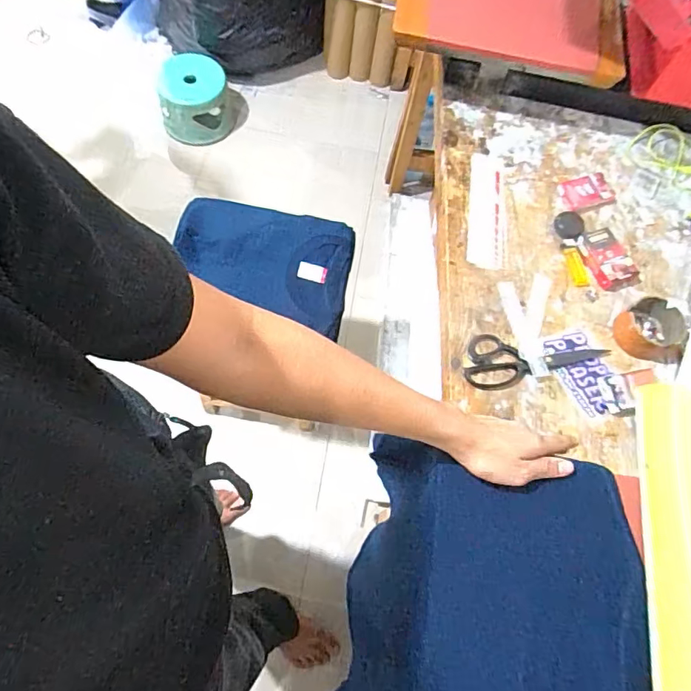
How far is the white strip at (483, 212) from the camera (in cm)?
82.7
